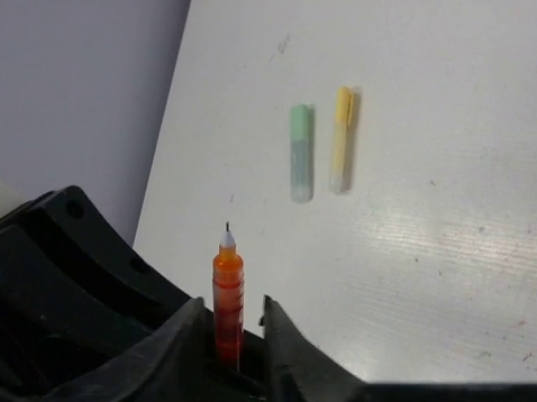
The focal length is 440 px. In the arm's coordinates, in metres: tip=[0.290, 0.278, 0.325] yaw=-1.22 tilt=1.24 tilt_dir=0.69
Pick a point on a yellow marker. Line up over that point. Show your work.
Yellow marker: at (345, 98)
Spot straight below the gripper: (232, 311)
Error right in the picture: about -0.124 m (as if seen from straight overhead; perspective puts the point's pixel right of the landing spot)
Error up in the picture: about 0.265 m
Picture right, in the arm's axes = (cos(yaw), sin(yaw)) = (cos(-1.22), sin(-1.22)) = (0.344, -0.939)
Picture up, in the arm's axes = (-sin(yaw), cos(yaw)) = (0.939, 0.344)
Move = error right * picture right + error up * picture up = -0.124 * (0.344, -0.939) + 0.265 * (0.939, 0.344) = (0.206, 0.208) m
Goal = tip + move = (0.290, 0.278) + (0.206, 0.208) = (0.496, 0.486) m
Distance to move = sqrt(0.206^2 + 0.208^2) = 0.293 m
Lined up to begin with (within 0.02 m)? 0.293 >= 0.02, so no
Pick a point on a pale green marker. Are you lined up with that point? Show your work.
Pale green marker: at (300, 118)
Spot straight below the gripper: (232, 311)
Error right in the picture: about -0.186 m (as if seen from straight overhead; perspective puts the point's pixel right of the landing spot)
Error up in the picture: about 0.265 m
Picture right, in the arm's axes = (cos(yaw), sin(yaw)) = (cos(-1.22), sin(-1.22)) = (0.344, -0.939)
Picture up, in the arm's axes = (-sin(yaw), cos(yaw)) = (0.939, 0.344)
Move = error right * picture right + error up * picture up = -0.186 * (0.344, -0.939) + 0.265 * (0.939, 0.344) = (0.185, 0.266) m
Goal = tip + move = (0.290, 0.278) + (0.185, 0.266) = (0.475, 0.544) m
Distance to move = sqrt(0.185^2 + 0.266^2) = 0.324 m
Lined up (within 0.02 m)? 0.324 >= 0.02, so no
